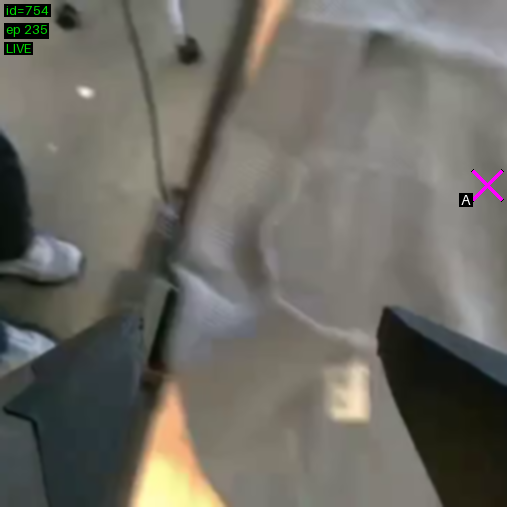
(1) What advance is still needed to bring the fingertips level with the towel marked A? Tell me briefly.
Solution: That'd be 160 mm.
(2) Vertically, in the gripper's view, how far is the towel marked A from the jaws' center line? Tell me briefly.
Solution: About 2 mm up.
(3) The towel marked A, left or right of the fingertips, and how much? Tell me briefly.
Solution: Best guess: 135 mm to the right.
